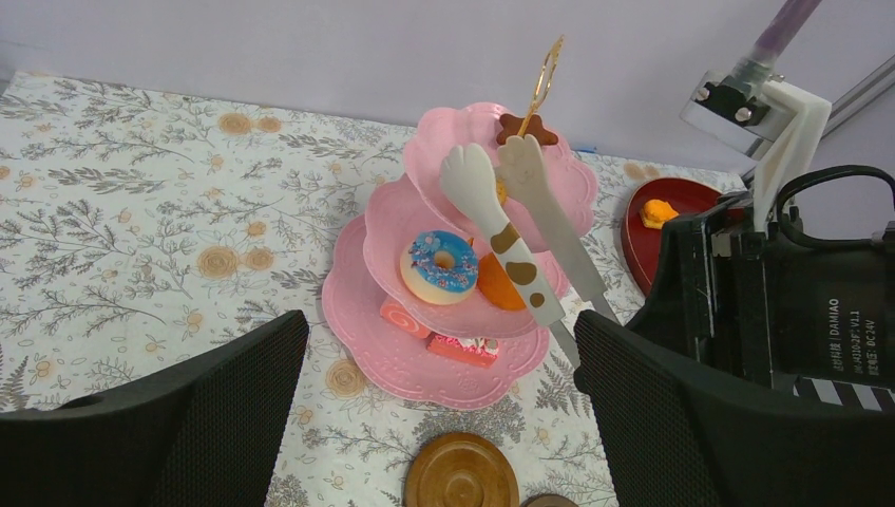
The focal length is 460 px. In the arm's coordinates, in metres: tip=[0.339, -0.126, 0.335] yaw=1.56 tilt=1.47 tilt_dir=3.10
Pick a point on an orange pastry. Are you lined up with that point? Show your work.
Orange pastry: at (496, 288)
Going straight down, the gripper lands at: (342, 469)
Gap right in the picture ≈ 0.106 m
Gap up in the picture ≈ 0.137 m
Picture right, in the arm's axes = (cos(yaw), sin(yaw)) = (cos(1.56), sin(1.56)) = (0.011, 1.000)
Picture up, in the arm's axes = (-sin(yaw), cos(yaw)) = (-1.000, 0.011)
Move = gap right * picture right + gap up * picture up = 0.106 * (0.011, 1.000) + 0.137 * (-1.000, 0.011) = (-0.136, 0.108) m
New position = tip + move = (0.339, -0.126) + (-0.136, 0.108) = (0.203, -0.018) m
Length of the move = sqrt((-0.136)^2 + 0.108^2) = 0.174 m
Lined up (within 0.02 m)? 0.174 >= 0.02, so no
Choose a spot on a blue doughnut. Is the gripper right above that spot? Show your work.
Blue doughnut: at (441, 265)
Going straight down, the gripper lands at: (342, 469)
Gap right in the picture ≈ 0.053 m
Gap up in the picture ≈ 0.149 m
Picture right, in the arm's axes = (cos(yaw), sin(yaw)) = (cos(1.56), sin(1.56)) = (0.011, 1.000)
Picture up, in the arm's axes = (-sin(yaw), cos(yaw)) = (-1.000, 0.011)
Move = gap right * picture right + gap up * picture up = 0.053 * (0.011, 1.000) + 0.149 * (-1.000, 0.011) = (-0.148, 0.055) m
New position = tip + move = (0.339, -0.126) + (-0.148, 0.055) = (0.191, -0.071) m
Length of the move = sqrt((-0.148)^2 + 0.055^2) = 0.158 m
Lined up (within 0.02 m)? 0.158 >= 0.02, so no
